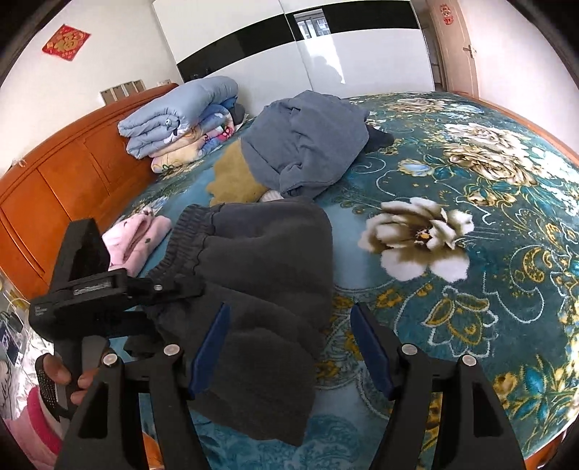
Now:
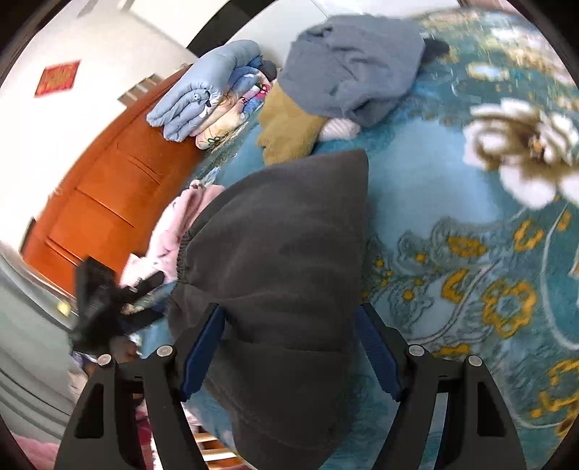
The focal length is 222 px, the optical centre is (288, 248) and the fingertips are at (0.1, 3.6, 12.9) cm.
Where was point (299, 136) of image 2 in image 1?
[243, 196]
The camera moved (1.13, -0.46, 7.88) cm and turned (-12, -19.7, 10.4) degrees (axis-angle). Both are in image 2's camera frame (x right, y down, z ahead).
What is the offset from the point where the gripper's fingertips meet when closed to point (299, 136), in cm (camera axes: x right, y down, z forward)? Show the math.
Same point in image 1: (243, 196)
Lens distortion: too large to triangulate
Estimated depth ≈ 29.6 cm
Right of the camera ≈ 1.7 cm
Down from the camera ≈ -16.4 cm
From the fingertips = (right, down, depth) − fingertips = (1.7, -16.4, 29.6) − (0.1, 3.6, 12.9) = (1.6, -20.0, 16.7) cm
Between the fingers? no
